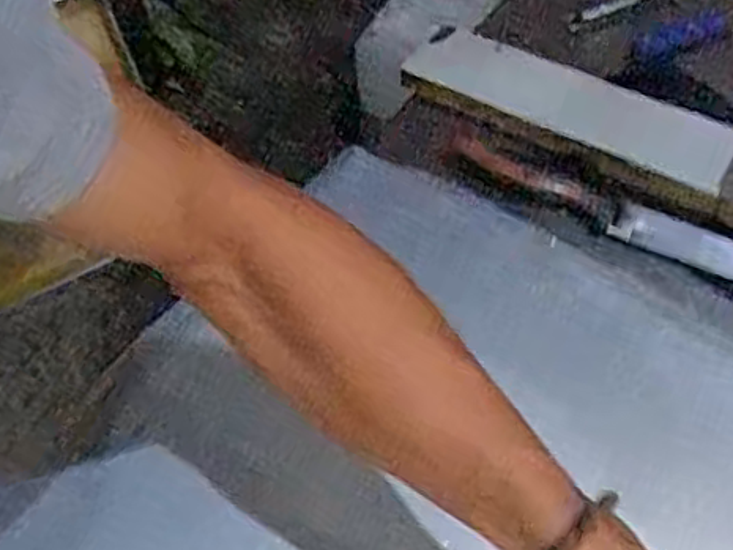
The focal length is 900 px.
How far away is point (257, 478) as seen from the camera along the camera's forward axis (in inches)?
20.51

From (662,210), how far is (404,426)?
33.0 cm

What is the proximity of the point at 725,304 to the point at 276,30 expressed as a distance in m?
0.39

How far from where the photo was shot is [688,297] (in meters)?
0.58

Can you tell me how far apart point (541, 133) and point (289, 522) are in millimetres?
323

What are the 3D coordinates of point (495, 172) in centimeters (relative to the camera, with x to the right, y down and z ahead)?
(9.3, -7.4, 64.2)

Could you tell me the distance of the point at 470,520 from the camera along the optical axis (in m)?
0.35

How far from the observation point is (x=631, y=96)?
0.67 meters

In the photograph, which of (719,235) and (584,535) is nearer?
(584,535)

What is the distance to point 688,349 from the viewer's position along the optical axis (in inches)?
21.95

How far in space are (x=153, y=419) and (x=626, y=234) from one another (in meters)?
0.33

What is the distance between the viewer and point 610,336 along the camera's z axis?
0.58 m

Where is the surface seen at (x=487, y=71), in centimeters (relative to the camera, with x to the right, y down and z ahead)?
(10.1, -17.0, 74.4)

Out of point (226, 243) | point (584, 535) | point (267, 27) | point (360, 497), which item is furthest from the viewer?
point (267, 27)

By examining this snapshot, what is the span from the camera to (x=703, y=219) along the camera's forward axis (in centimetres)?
59.9

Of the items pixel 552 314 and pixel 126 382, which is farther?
pixel 552 314

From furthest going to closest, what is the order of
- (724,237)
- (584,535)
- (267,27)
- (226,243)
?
(267,27) > (724,237) > (226,243) > (584,535)

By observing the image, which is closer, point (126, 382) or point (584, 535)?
point (584, 535)

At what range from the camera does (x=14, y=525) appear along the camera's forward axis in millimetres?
495

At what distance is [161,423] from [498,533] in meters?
0.25

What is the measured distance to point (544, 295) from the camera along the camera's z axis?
0.60 m

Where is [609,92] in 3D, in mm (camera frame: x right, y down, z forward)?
(186, -141, 679)

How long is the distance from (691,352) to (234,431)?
0.28 m
